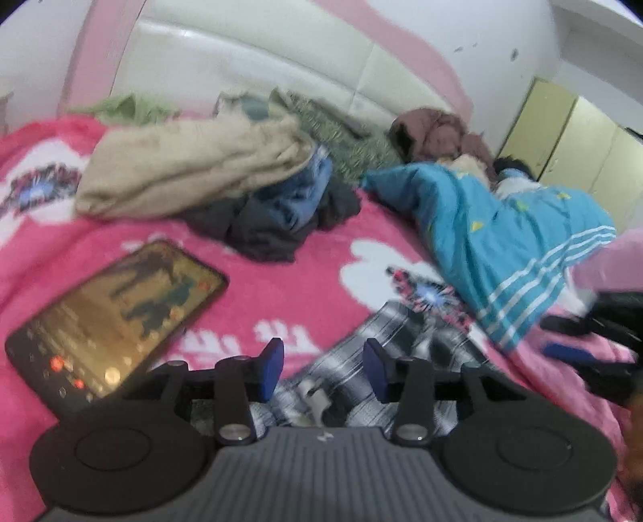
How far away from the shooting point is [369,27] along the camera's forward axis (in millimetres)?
687

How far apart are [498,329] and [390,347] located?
21.8 centimetres

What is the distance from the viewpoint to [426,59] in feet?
2.915

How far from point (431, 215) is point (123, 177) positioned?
443 mm

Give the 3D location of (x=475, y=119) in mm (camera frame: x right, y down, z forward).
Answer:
(900, -920, 1435)

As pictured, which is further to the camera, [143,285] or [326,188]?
[326,188]

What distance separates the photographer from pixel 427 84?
3.139 feet

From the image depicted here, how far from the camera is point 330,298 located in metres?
0.282

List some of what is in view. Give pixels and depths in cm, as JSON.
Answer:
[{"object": "lit screen", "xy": [116, 317], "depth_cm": 14.6}, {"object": "black-and-white plaid garment", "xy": [405, 345], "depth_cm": 23.5}, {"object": "white headboard", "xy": [261, 60], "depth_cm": 58.2}, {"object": "beige folded throw", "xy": [193, 169], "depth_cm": 23.3}, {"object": "brown garment", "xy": [433, 133], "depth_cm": 82.3}, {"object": "pink flowered blanket", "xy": [281, 289], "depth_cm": 26.1}]

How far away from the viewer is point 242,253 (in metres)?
0.273

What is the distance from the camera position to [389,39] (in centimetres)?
75.2

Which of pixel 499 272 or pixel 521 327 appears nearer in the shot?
pixel 521 327

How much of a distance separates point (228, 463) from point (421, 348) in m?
0.219

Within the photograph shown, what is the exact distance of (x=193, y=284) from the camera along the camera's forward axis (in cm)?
20.1

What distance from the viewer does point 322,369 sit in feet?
0.584

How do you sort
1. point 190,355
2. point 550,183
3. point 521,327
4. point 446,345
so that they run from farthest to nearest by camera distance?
point 550,183 > point 521,327 > point 446,345 > point 190,355

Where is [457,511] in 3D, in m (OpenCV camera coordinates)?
(0.024, 0.042, 0.037)

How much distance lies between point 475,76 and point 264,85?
1250 mm
